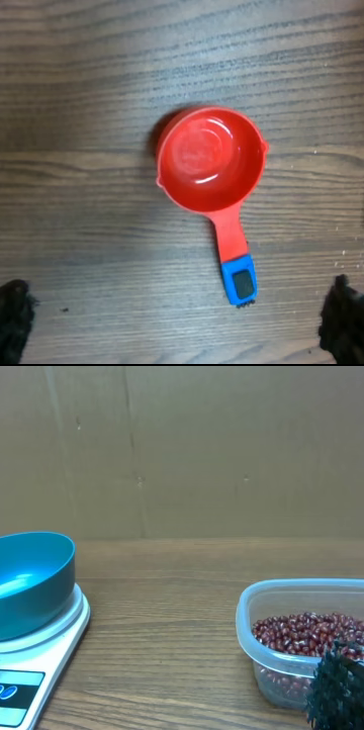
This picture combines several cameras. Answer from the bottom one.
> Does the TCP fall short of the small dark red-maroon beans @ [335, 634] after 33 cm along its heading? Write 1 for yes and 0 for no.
0
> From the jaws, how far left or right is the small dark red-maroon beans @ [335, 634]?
Roughly 15.8 cm right for the small dark red-maroon beans @ [335, 634].
